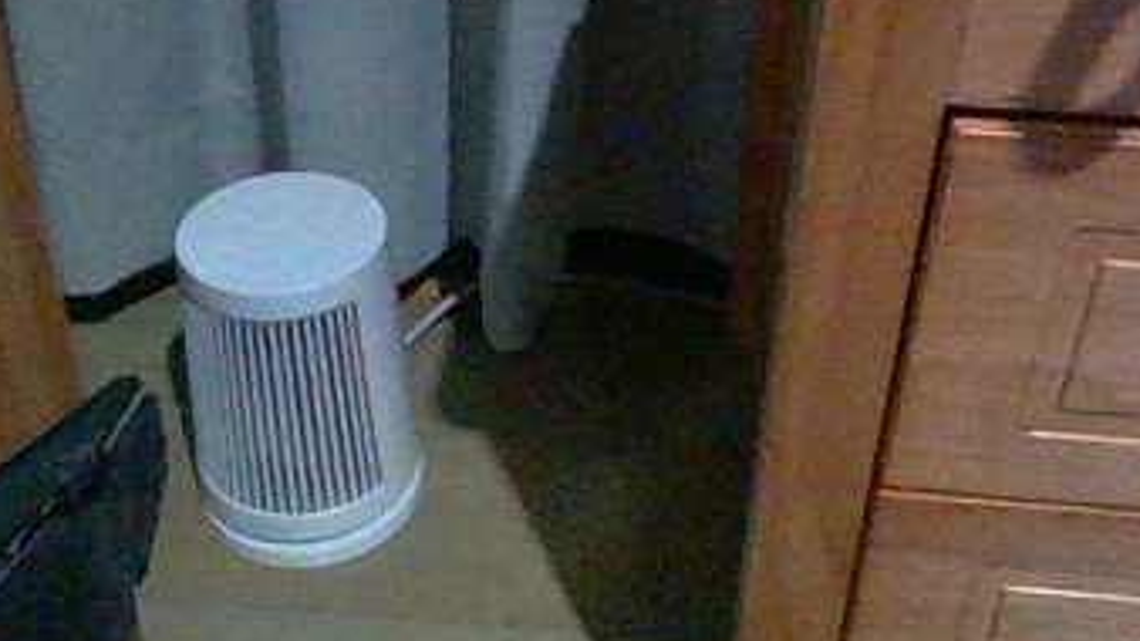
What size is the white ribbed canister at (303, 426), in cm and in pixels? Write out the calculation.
Real size ≈ 22.8 cm
Edges: (266, 177), (324, 564)
Apparent size = √((324 - 266)² + (564 - 177)²) = 391 px
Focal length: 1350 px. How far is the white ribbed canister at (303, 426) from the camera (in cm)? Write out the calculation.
Distance from the camera = focal length · real size / apparent size = 1350 · 22.8 / 391 = 78.7 cm
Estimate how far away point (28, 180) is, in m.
0.423
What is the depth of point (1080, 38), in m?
0.364
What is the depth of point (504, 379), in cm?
90.5
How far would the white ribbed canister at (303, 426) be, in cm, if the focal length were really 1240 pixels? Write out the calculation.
Distance from the camera = focal length · real size / apparent size = 1240 · 22.8 / 391 = 72.3 cm
